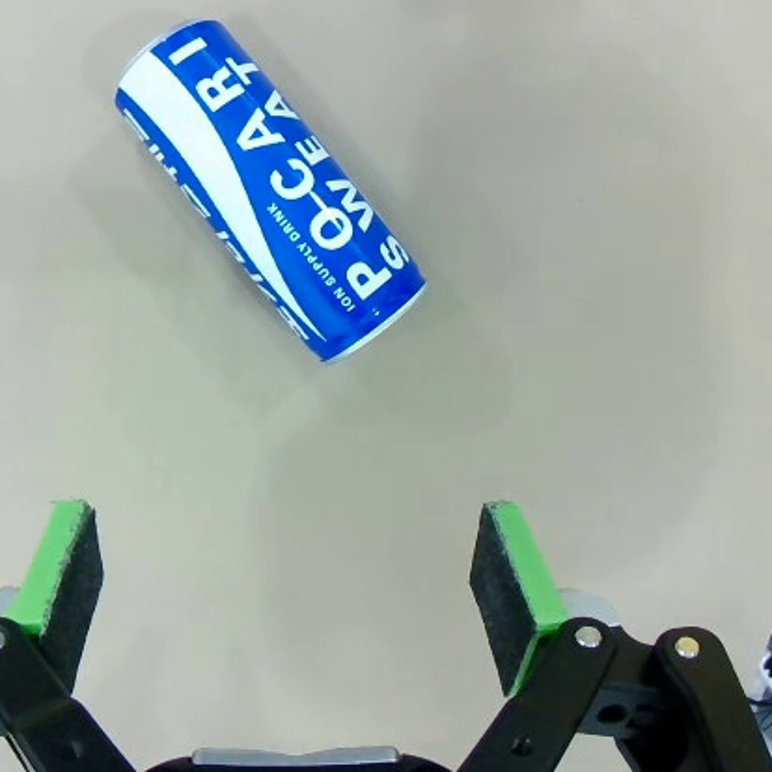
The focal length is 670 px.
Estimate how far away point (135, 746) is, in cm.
29.3
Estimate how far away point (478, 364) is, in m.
0.285
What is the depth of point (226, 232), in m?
0.239
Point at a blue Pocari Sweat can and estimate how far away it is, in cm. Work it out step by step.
Position in the image: (211, 118)
Opposite edges: (215, 228), (321, 143)
Apparent size = sqrt((321 - 215)**2 + (228 - 143)**2) = 136 px
Actual size ~ 4.9 cm
Distance = focal length * actual size / apparent size = 670 * 4.9 / 136 = 24.1 cm
